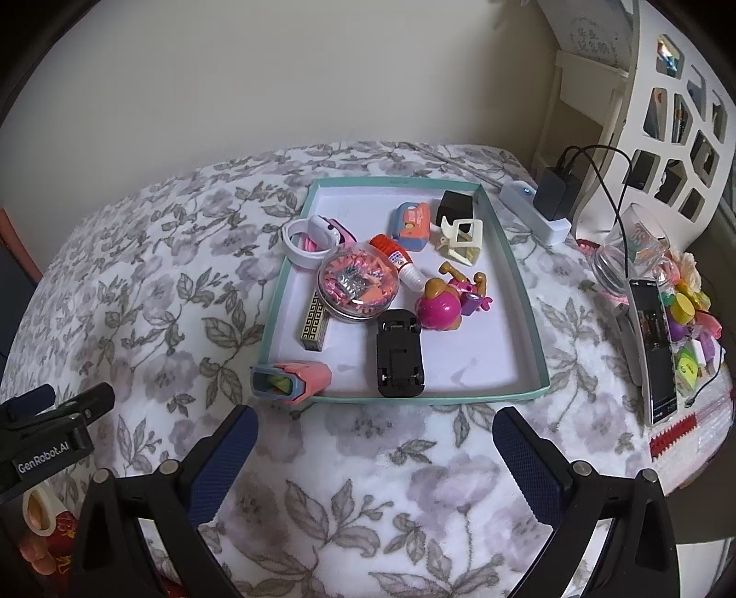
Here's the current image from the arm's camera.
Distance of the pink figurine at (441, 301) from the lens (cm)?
21.8 cm.
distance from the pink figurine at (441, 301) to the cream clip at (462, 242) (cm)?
9.2 cm.
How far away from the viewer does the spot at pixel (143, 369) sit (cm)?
23.3 cm.
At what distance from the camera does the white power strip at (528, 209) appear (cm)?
32.0 cm.
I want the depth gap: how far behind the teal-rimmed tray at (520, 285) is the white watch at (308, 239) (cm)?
4.2 cm.
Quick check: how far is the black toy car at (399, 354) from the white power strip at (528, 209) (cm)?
28.4 cm.
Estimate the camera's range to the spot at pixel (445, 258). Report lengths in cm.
29.4 cm.
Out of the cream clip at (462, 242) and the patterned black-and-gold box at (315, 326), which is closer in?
The patterned black-and-gold box.
